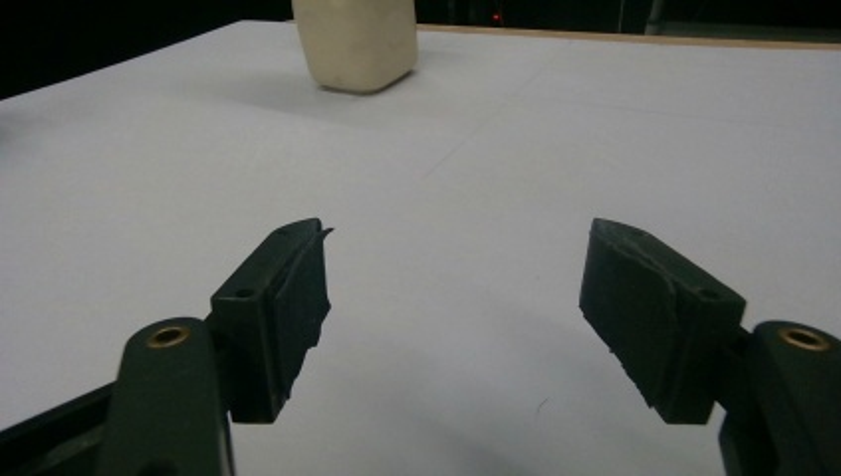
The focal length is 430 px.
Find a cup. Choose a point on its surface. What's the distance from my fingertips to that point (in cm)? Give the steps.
Where the fingertips would meet: pixel (453, 271), depth ≈ 11.2 cm
Cup: pixel (356, 38), depth ≈ 32.4 cm
Ahead = object depth - fingertip depth = 32.4 - 11.2 = 21.2 cm
Right of the fingertips ≈ -5.6 cm
Down from the fingertips ≈ -16.0 cm
Total distance = √(ahead² + right² + down²) = √(21.2² + (-5.6)² + (-16.0)²) = 27.1 cm
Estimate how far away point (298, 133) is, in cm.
31.4
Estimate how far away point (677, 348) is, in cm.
7.4
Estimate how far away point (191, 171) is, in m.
0.287
